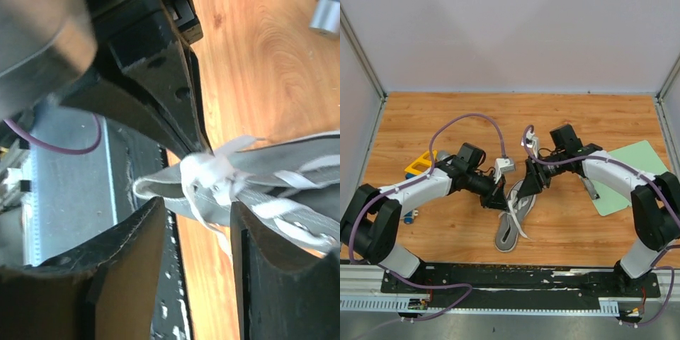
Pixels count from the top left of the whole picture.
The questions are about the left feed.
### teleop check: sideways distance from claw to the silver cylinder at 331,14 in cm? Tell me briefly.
Just about 9 cm to the right.

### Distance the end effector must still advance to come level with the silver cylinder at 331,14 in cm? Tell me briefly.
Estimated 14 cm.

